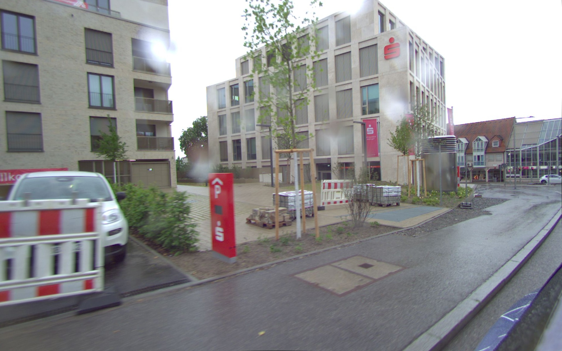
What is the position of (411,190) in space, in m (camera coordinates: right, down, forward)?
(7.50, 0.97, 16.26)

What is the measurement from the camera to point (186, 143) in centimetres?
7839

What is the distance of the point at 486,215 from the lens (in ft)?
31.7

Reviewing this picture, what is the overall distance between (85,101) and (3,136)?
4.78 m

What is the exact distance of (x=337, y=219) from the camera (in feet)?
28.7

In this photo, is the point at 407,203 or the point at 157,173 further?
the point at 157,173

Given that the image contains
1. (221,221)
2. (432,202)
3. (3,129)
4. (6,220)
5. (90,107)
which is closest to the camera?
(6,220)

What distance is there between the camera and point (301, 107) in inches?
264

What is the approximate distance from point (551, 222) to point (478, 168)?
229ft

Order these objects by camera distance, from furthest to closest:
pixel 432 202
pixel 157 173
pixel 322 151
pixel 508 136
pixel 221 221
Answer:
pixel 508 136 → pixel 322 151 → pixel 157 173 → pixel 432 202 → pixel 221 221

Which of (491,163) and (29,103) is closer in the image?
(29,103)

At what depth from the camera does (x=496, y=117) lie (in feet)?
214

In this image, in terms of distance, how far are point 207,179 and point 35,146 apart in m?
14.0

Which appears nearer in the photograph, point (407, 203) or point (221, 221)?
point (221, 221)

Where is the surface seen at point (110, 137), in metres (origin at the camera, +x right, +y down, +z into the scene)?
(-10.15, -2.01, 17.67)

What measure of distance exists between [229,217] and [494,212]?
31.1 ft

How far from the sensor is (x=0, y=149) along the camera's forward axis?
55.5 feet

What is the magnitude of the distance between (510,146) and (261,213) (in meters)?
71.5

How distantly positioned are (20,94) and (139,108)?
6.68 metres

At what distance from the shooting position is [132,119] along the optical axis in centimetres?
2136

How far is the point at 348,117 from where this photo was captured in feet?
101

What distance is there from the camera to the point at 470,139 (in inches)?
2638

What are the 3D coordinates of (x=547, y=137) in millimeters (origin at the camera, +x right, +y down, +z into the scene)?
(51468, -6444, 55400)
